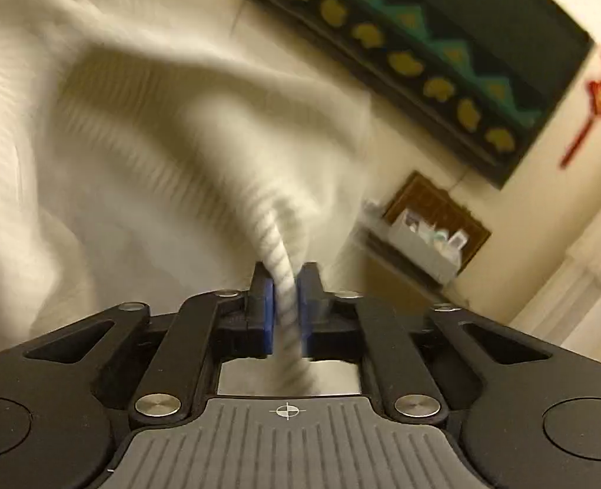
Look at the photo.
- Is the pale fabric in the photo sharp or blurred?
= The pale fabric looks blurred, as if it was moving.
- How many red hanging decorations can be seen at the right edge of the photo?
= There is one red hanging decoration at the right edge.
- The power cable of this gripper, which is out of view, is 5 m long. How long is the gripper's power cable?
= The gripper's power cable is 5 m long.
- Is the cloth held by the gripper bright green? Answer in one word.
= No
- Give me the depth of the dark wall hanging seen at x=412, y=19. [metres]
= 1.50
